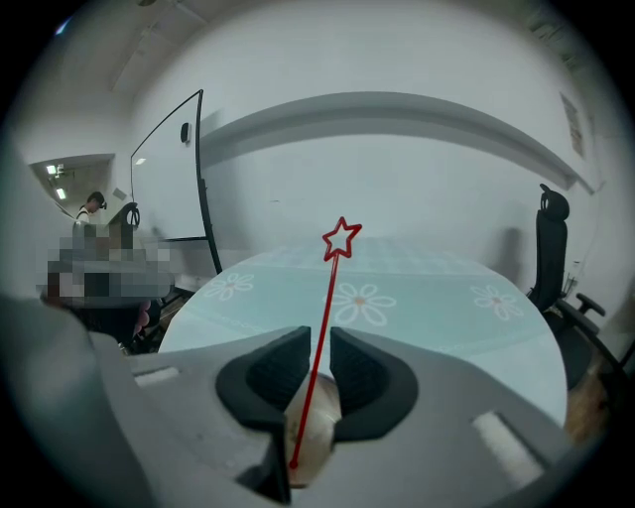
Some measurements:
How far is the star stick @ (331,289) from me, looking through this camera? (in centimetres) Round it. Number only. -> 38
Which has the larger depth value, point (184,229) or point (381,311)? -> point (184,229)
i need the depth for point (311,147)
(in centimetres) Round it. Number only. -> 77
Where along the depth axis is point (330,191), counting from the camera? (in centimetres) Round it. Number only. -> 84
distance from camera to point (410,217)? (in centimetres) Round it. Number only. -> 79
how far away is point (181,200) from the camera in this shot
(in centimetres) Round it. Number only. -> 72
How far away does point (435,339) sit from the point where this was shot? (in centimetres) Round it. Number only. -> 21
